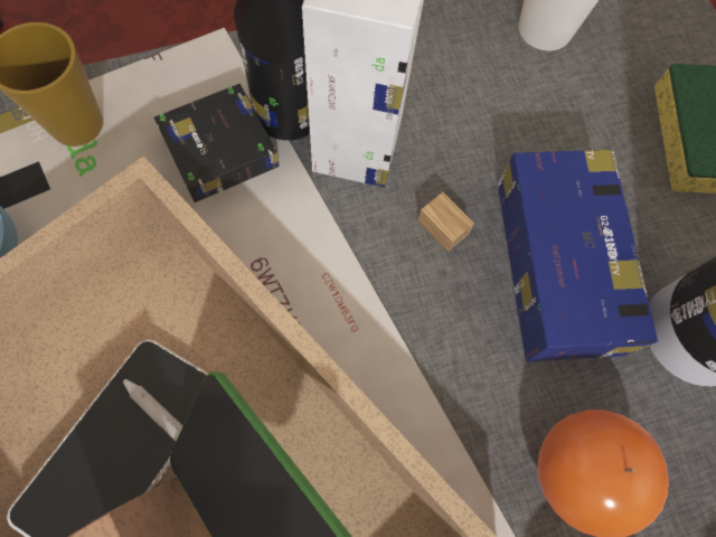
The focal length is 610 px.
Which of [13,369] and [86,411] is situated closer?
[86,411]

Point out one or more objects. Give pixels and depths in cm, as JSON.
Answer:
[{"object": "cup", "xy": [37, 67], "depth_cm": 49.6}, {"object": "block", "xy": [445, 222], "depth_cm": 49.7}, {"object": "phone", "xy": [110, 448], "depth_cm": 42.4}, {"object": "box", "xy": [217, 142], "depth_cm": 50.6}]

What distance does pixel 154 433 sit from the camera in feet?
1.412

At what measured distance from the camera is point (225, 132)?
0.510m

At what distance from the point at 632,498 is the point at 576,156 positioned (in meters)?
0.258

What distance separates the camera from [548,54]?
0.586m

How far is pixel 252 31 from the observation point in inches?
16.60

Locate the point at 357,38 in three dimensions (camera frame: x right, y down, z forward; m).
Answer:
(0.000, -0.138, 0.364)

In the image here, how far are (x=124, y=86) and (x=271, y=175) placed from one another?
16.2 cm

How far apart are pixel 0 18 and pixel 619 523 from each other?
1618 mm

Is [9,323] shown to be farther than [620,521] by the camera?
Yes

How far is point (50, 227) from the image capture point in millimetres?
423

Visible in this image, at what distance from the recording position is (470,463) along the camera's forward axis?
45.3 cm

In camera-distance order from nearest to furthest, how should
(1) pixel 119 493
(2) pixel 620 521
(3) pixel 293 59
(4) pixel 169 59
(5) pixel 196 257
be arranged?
(2) pixel 620 521
(1) pixel 119 493
(3) pixel 293 59
(5) pixel 196 257
(4) pixel 169 59

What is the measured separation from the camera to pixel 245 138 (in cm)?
50.9

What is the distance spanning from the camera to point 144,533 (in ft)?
1.104

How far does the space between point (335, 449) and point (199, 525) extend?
0.109 metres

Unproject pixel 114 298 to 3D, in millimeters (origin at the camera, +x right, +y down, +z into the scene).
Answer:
(-193, 24, 482)
